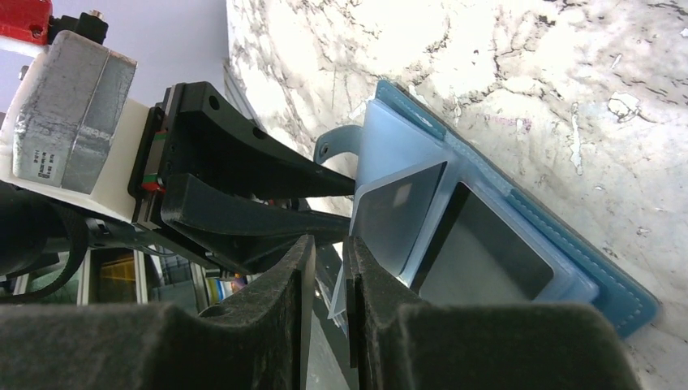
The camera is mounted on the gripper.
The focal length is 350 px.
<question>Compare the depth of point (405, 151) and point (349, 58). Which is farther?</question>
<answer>Point (349, 58) is farther.</answer>
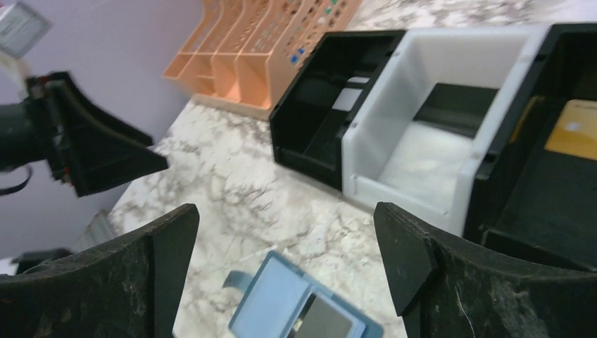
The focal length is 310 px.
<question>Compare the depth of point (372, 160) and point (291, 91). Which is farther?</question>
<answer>Point (291, 91) is farther.</answer>
